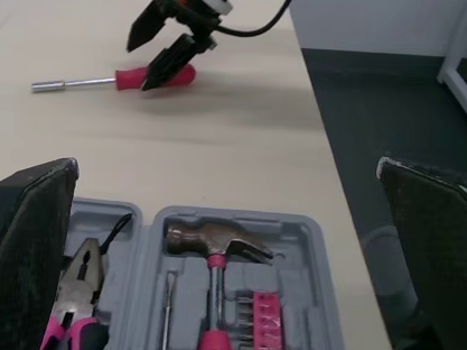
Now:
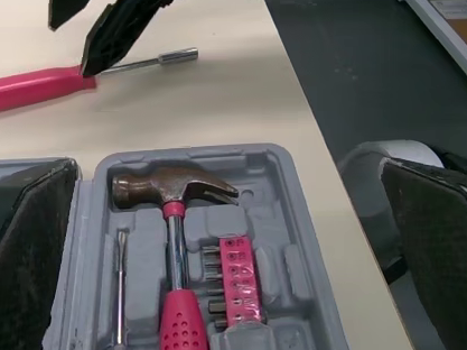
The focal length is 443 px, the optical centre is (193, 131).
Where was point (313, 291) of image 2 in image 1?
[328, 349]
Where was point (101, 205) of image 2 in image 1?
[157, 249]
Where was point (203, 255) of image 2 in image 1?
[238, 304]
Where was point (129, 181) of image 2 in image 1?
[182, 231]
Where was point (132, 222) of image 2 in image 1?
[181, 267]
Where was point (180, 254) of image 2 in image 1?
[219, 300]
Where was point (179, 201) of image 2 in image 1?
[222, 254]
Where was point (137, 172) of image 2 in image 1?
[189, 224]
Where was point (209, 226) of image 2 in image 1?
[246, 280]
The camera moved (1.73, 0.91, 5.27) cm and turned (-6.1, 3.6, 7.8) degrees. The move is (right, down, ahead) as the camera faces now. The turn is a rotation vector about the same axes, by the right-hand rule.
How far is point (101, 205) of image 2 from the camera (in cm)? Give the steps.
Match in image 1: (157, 249)
Lens distortion: small
Without the rotation = (157, 249) rotated by (6.1, -3.6, -7.8) degrees = (143, 206)
Disparity in x = 143 - 101 = 42 px
Pixels from centre = 143 - 193 = -50 px
Depth = (focal length * move right - pixels from centre * move ahead) / disparity = (443 * 1.73 - (-50) * 5.27) / 42 = (766.39 - (-263.5)) / 42 = 1029.89 / 42 = 24.5 cm
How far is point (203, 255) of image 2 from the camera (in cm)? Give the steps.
Match in image 1: (238, 304)
Lens distortion: small
Without the rotation = (238, 304) rotated by (6.1, -3.6, -7.8) degrees = (228, 245)
Disparity in x = 228 - 203 = 25 px
Pixels from centre = 228 - 193 = 35 px
Depth = (focal length * move right - pixels from centre * move ahead) / disparity = (443 * 1.73 - 35 * 5.27) / 25 = (766.39 - 184.45) / 25 = 581.94 / 25 = 23.3 cm
